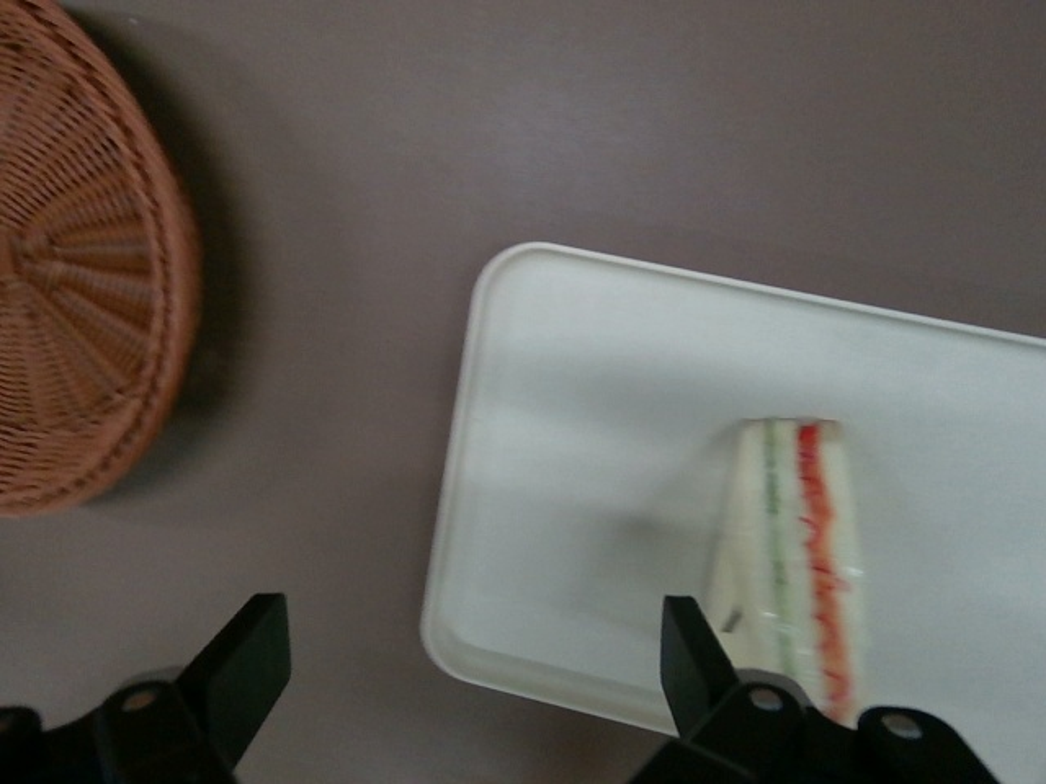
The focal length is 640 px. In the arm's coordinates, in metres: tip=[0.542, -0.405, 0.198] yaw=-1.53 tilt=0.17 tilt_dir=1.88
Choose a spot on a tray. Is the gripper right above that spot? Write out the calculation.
Tray: pixel (589, 409)
Going straight down, the gripper lands at: (559, 422)
Offset right in the image ≈ 0.015 m
Offset up in the image ≈ 0.008 m
Image right, in the arm's axes = (cos(yaw), sin(yaw)) = (cos(-1.53), sin(-1.53)) = (0.041, -0.999)
Image up, in the arm's axes = (-sin(yaw), cos(yaw)) = (0.999, 0.041)
Move = offset right × image right + offset up × image up = 0.015 × (0.041, -0.999) + 0.008 × (0.999, 0.041) = (0.009, -0.015) m
Target = tip + move = (0.542, -0.405) + (0.009, -0.015) = (0.551, -0.420) m
Length of the move = √(0.009² + (-0.015)²) = 0.017 m
Lined up (within 0.02 m)? 0.017 < 0.02, so yes
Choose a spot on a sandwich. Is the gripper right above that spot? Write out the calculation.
Sandwich: pixel (795, 557)
Going straight down, the gripper lands at: (559, 422)
Offset right in the image ≈ 0.114 m
Offset up in the image ≈ -0.049 m
Image right, in the arm's axes = (cos(yaw), sin(yaw)) = (cos(-1.53), sin(-1.53)) = (0.041, -0.999)
Image up, in the arm's axes = (-sin(yaw), cos(yaw)) = (0.999, 0.041)
Move = offset right × image right + offset up × image up = 0.114 × (0.041, -0.999) + (-0.049) × (0.999, 0.041) = (-0.044, -0.116) m
Target = tip + move = (0.542, -0.405) + (-0.044, -0.116) = (0.498, -0.521) m
Length of the move = √((-0.044)² + (-0.116)²) = 0.124 m
Lined up (within 0.02 m)? 0.124 ≥ 0.02, so no
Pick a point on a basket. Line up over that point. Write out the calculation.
Basket: pixel (75, 263)
Going straight down, the gripper lands at: (559, 422)
Offset right in the image ≈ -0.275 m
Offset up in the image ≈ 0.089 m
Image right, in the arm's axes = (cos(yaw), sin(yaw)) = (cos(-1.53), sin(-1.53)) = (0.041, -0.999)
Image up, in the arm's axes = (-sin(yaw), cos(yaw)) = (0.999, 0.041)
Move = offset right × image right + offset up × image up = -0.275 × (0.041, -0.999) + 0.089 × (0.999, 0.041) = (0.078, 0.278) m
Target = tip + move = (0.542, -0.405) + (0.078, 0.278) = (0.620, -0.127) m
Length of the move = √(0.078² + 0.278²) = 0.289 m
Already lined up (within 0.02 m)? 0.289 ≥ 0.02, so no
